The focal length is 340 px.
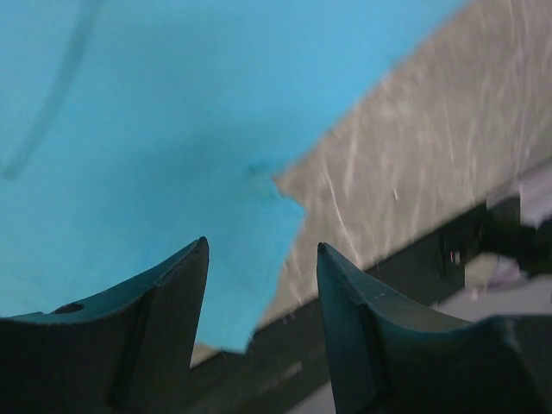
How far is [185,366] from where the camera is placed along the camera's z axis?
11.9cm

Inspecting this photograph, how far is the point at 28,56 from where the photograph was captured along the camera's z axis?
0.729 feet

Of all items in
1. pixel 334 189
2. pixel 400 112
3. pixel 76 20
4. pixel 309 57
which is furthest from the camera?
pixel 400 112

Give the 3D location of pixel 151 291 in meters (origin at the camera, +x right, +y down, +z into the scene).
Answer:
(-0.032, 0.021, 0.087)

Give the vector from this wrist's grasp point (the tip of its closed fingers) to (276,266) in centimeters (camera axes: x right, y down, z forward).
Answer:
(0.8, 4.2, 20.5)

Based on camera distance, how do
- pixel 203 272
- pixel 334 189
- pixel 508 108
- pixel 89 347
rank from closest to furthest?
1. pixel 89 347
2. pixel 203 272
3. pixel 334 189
4. pixel 508 108

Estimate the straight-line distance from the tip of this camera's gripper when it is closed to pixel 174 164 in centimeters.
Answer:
16.5

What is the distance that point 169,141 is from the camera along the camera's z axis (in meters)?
0.278

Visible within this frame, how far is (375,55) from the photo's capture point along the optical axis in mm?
367

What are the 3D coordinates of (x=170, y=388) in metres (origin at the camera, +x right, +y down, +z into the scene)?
(-0.031, 0.054, 0.101)

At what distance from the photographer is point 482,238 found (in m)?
0.510

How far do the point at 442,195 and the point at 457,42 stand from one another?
199mm

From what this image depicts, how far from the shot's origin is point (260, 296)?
352mm

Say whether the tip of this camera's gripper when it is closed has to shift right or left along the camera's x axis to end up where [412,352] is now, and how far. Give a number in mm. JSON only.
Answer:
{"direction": "right", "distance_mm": 26}

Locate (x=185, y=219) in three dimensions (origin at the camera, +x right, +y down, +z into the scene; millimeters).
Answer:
(-78, 9, 297)

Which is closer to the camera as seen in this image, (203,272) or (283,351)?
(203,272)

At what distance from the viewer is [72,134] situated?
24.5cm

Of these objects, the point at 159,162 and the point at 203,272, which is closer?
the point at 203,272

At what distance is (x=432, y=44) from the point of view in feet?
1.339

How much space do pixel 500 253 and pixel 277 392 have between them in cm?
37.2

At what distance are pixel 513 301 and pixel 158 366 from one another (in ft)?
2.436

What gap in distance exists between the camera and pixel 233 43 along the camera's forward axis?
0.289 m

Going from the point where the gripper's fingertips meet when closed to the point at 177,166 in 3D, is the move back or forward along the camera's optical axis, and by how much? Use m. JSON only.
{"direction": "forward", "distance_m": 0.136}

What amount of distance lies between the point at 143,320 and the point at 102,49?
0.774ft

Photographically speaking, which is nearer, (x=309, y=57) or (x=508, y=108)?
(x=309, y=57)

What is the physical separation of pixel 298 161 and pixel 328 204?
0.063 meters

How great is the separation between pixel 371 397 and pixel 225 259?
262 millimetres
